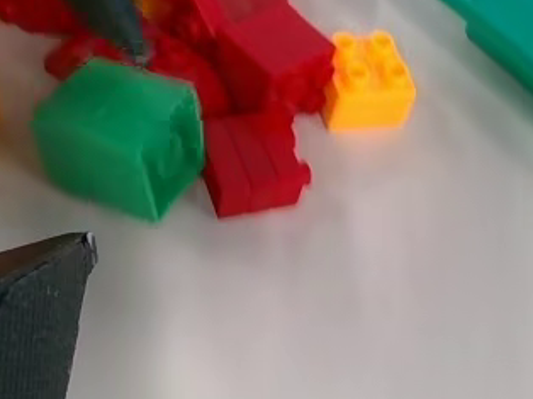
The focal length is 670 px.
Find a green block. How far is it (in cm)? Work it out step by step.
Position in the image: (119, 133)
Edges: (38, 107), (202, 164)
Apparent size = sqrt((202 - 38)^2 + (164 - 107)^2) = 174 px
True size ≈ 5.1 cm
Distance from the camera = focal length * true size / apparent size = 670 * 5.1 / 174 = 19.6 cm
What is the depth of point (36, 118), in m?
0.189
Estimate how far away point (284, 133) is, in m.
0.224
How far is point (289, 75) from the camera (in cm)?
22.3
